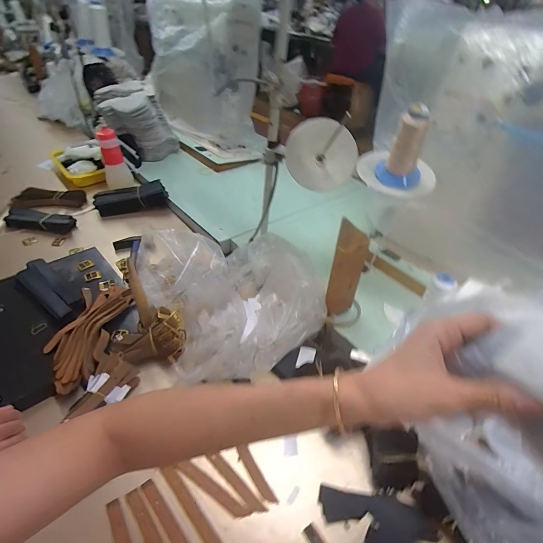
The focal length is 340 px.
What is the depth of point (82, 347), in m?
0.57
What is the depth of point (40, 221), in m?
0.85
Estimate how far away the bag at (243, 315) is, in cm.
64.8
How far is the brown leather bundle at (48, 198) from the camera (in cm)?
96.3
